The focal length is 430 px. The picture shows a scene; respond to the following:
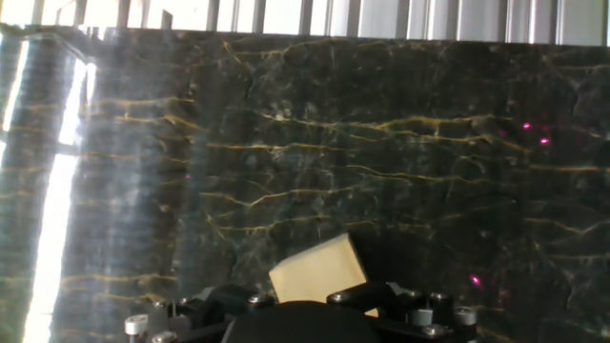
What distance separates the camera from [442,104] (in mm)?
341

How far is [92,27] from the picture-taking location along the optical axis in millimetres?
372

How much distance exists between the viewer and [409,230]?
0.335m

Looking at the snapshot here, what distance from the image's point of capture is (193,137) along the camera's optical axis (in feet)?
1.168

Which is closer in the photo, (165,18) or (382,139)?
(382,139)

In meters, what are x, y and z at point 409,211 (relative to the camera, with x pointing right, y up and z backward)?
(0.079, -0.035, -0.336)

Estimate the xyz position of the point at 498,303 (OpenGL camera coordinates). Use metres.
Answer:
(0.143, -0.102, -0.325)

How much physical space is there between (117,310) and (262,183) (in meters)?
0.155

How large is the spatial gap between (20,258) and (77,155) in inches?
3.86

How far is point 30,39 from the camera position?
0.376 m

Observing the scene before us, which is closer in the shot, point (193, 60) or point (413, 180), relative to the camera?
point (413, 180)

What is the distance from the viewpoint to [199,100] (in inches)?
14.10

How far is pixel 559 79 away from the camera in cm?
33.5

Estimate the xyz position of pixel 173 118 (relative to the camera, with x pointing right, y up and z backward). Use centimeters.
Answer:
(-11.1, 4.1, -35.9)

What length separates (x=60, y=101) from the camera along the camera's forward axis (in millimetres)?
369

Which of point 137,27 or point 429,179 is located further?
point 137,27

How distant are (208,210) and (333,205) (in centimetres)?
10.1

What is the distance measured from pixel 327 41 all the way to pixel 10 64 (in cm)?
27.6

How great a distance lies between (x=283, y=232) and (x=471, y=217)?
146mm

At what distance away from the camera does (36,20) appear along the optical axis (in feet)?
1.239

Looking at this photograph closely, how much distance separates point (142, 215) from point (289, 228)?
0.122 meters
